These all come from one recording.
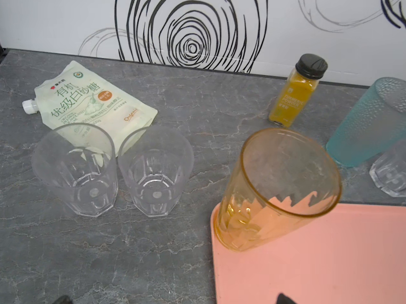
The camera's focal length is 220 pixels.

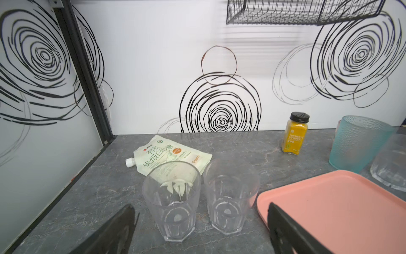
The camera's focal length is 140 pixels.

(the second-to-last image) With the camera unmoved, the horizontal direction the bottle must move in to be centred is left.
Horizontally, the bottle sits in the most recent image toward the right.
